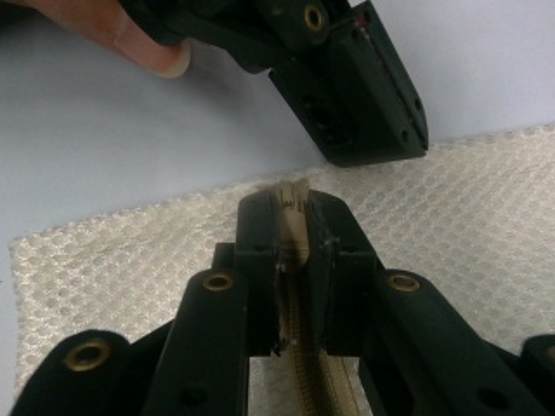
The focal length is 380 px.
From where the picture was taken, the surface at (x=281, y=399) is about 9 cm away.
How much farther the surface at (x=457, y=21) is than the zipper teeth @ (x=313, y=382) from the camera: 6 cm.
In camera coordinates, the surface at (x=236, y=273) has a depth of 7 cm.
